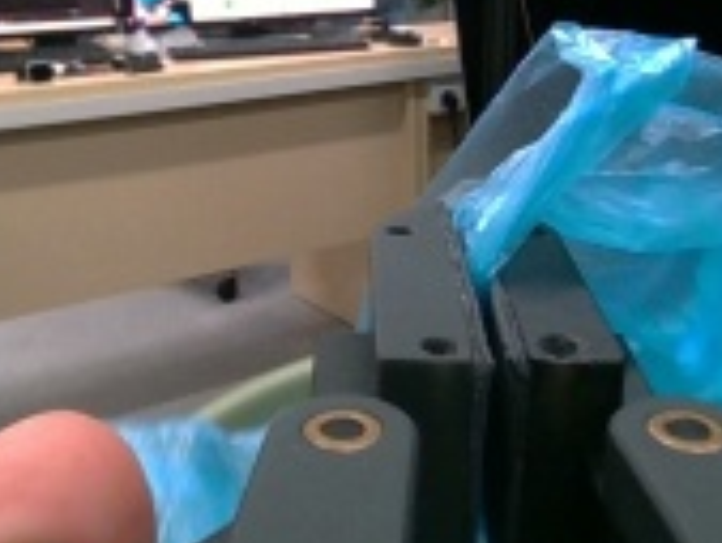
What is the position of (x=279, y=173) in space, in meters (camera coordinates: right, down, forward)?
(-0.170, -0.208, 1.945)

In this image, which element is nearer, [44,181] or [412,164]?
[44,181]

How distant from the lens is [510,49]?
1.649 m

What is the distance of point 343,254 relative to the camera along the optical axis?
2.494 m

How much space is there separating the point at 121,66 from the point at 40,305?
1.629 feet

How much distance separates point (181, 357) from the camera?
234.9 centimetres

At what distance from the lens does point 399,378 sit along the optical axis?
8.2 centimetres

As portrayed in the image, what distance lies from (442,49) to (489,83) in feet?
1.337

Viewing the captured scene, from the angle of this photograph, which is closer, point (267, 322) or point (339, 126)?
point (339, 126)

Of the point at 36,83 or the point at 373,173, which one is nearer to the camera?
the point at 36,83

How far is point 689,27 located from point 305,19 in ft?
3.479

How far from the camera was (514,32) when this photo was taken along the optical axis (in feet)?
5.354

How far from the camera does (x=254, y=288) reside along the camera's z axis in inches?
109.62

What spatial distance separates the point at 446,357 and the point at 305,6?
2265 mm

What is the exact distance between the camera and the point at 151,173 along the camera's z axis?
1.779 m

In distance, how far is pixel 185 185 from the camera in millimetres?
1826

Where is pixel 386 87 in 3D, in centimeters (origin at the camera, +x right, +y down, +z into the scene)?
(5.7, -40.9, 204.4)

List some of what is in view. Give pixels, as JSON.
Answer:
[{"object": "bag", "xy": [664, 177]}]
